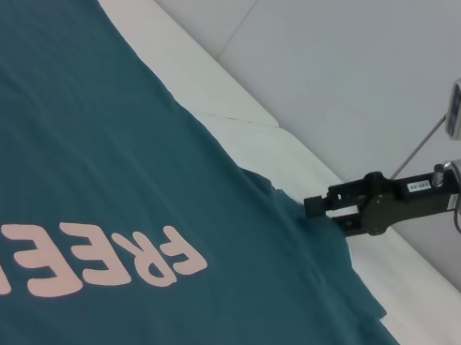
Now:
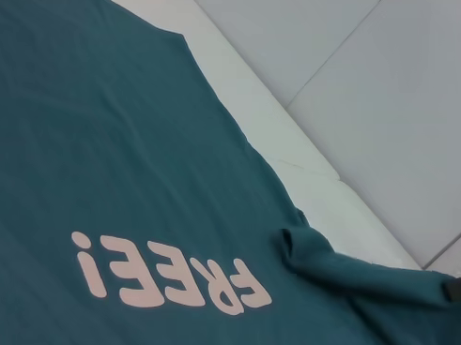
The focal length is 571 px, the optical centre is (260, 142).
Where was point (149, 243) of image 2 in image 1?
[62, 225]
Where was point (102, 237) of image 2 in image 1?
[4, 227]
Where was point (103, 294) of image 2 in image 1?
[7, 290]
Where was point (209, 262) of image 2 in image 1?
[135, 234]
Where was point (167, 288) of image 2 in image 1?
[85, 270]
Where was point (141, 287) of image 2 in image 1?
[53, 274]
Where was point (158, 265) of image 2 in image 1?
[73, 248]
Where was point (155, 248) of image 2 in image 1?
[69, 230]
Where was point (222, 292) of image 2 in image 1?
[152, 265]
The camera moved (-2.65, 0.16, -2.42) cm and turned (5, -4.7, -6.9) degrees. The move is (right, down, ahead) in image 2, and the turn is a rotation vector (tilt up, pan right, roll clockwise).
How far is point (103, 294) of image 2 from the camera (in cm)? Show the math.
Match in image 1: (7, 290)
Lens distortion: small
Corrected for the turn = (7, 290) rotated by (-5, 4.7, 6.9) degrees = (37, 310)
Shift in x = 37 - 103 = -66 px
Pixels from centre = 37 - 260 = -223 px
Depth = (focal length · move right - pixels from centre · move ahead) / shift = (571 · (-2.65) - (-223) · (-2.42)) / (-66) = (-1513.15 - 539.66) / (-66) = -2052.81 / (-66) = 31.1 cm
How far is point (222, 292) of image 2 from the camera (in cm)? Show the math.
Match in image 1: (152, 265)
Lens distortion: small
Corrected for the turn = (152, 265) rotated by (-5, 4.7, 6.9) degrees = (181, 305)
Shift in x = 181 - 222 = -41 px
Pixels from centre = 181 - 260 = -79 px
Depth = (focal length · move right - pixels from centre · move ahead) / shift = (571 · (-2.65) - (-79) · (-2.42)) / (-41) = (-1513.15 - 191.18) / (-41) = -1704.33 / (-41) = 41.6 cm
